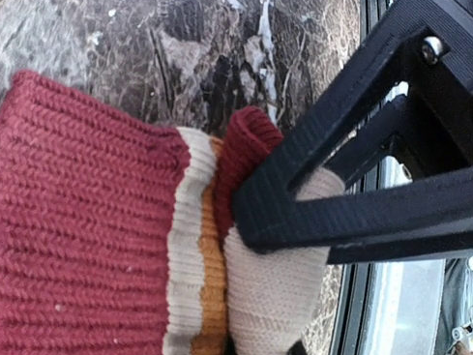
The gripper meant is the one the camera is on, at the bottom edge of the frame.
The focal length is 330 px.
Query: Quick one: fingertip distance to the sock at [264, 279]? Roughly is fine. Answer in a sentence.
Result: The distance separating the sock at [264, 279] from the fingertips is 3cm.
Query: Left or right: where is the red cuff at [73, 259] relative to the jaws? Answer in a sentence.
Result: Relative to my fingers, the red cuff at [73, 259] is on my left.
Query: Should the arm shift up or down, in the image from its camera, to be aimed at the red cuff at [73, 259]? Answer in a sentence.
Result: In image space, the end effector points at the red cuff at [73, 259] after moving up.
